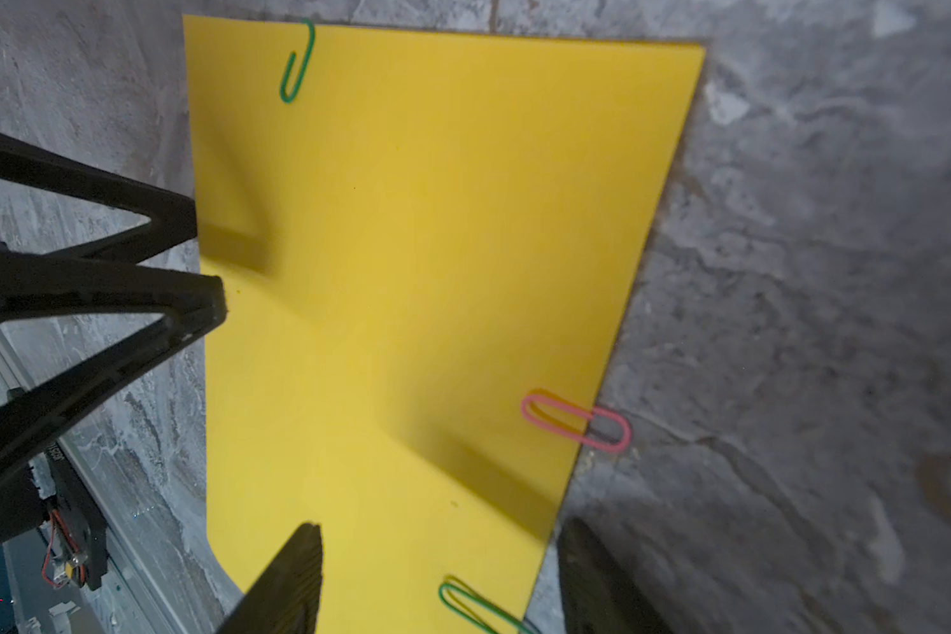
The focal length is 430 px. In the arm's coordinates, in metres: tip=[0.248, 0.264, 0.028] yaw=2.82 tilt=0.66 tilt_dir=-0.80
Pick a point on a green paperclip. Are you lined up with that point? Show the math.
Green paperclip: at (453, 584)
Spot straight below the gripper: (483, 508)
Gap right in the picture ≈ -0.009 m
Gap up in the picture ≈ -0.025 m
Picture right, in the arm's axes = (cos(yaw), sin(yaw)) = (cos(2.82), sin(2.82)) = (-0.949, 0.316)
Picture up, in the arm's axes = (-sin(yaw), cos(yaw)) = (-0.316, -0.949)
Move = gap right * picture right + gap up * picture up = -0.009 * (-0.949, 0.316) + (-0.025) * (-0.316, -0.949) = (0.016, 0.021) m
Target = tip + move = (0.248, 0.264) + (0.016, 0.021) = (0.264, 0.285) m
Distance to move = sqrt(0.016^2 + 0.021^2) = 0.026 m
Lined up (within 0.02 m)? 0.026 >= 0.02, so no
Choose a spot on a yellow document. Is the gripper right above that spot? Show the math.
Yellow document: at (428, 209)
Spot straight below the gripper: (483, 508)
Gap right in the picture ≈ -0.015 m
Gap up in the picture ≈ 0.070 m
Picture right, in the arm's axes = (cos(yaw), sin(yaw)) = (cos(2.82), sin(2.82)) = (-0.949, 0.316)
Picture up, in the arm's axes = (-sin(yaw), cos(yaw)) = (-0.316, -0.949)
Move = gap right * picture right + gap up * picture up = -0.015 * (-0.949, 0.316) + 0.070 * (-0.316, -0.949) = (-0.008, -0.071) m
Target = tip + move = (0.248, 0.264) + (-0.008, -0.071) = (0.240, 0.193) m
Distance to move = sqrt((-0.008)^2 + (-0.071)^2) = 0.071 m
Lined up (within 0.02 m)? 0.071 >= 0.02, so no
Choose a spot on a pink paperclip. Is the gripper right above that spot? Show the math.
Pink paperclip: at (619, 445)
Spot straight below the gripper: (483, 508)
Gap right in the picture ≈ 0.031 m
Gap up in the picture ≈ 0.025 m
Picture right, in the arm's axes = (cos(yaw), sin(yaw)) = (cos(2.82), sin(2.82)) = (-0.949, 0.316)
Picture up, in the arm's axes = (-sin(yaw), cos(yaw)) = (-0.316, -0.949)
Move = gap right * picture right + gap up * picture up = 0.031 * (-0.949, 0.316) + 0.025 * (-0.316, -0.949) = (-0.037, -0.014) m
Target = tip + move = (0.248, 0.264) + (-0.037, -0.014) = (0.211, 0.250) m
Distance to move = sqrt((-0.037)^2 + (-0.014)^2) = 0.040 m
Lined up (within 0.02 m)? 0.040 >= 0.02, so no
